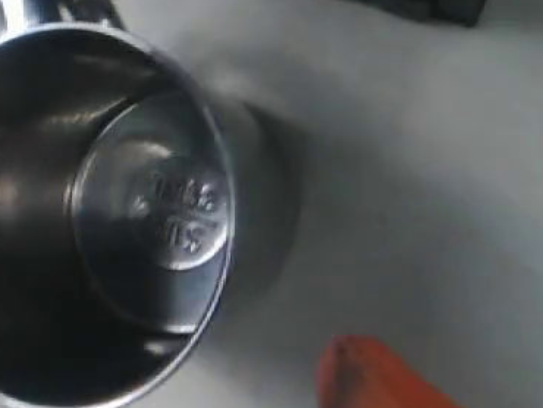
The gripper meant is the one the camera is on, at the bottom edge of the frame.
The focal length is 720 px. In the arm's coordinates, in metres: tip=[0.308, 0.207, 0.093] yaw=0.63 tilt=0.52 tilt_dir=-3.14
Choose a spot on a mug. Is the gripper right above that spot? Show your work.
Mug: pixel (72, 237)
Where the gripper would land: (301, 292)
Gap right in the picture ~ -0.068 m
Gap up in the picture ~ 0.014 m
Picture right, in the arm's axes = (cos(yaw), sin(yaw)) = (cos(0.63), sin(0.63)) = (0.808, 0.589)
Picture up, in the arm's axes = (-sin(yaw), cos(yaw)) = (-0.589, 0.808)
Move = gap right * picture right + gap up * picture up = -0.068 * (0.808, 0.589) + 0.014 * (-0.589, 0.808) = (-0.063, -0.029) m
New position = tip + move = (0.308, 0.207) + (-0.063, -0.029) = (0.245, 0.178) m
Length of the move = sqrt((-0.063)**2 + (-0.029)**2) = 0.069 m
Lined up (within 0.02 m)? 0.069 >= 0.02, so no
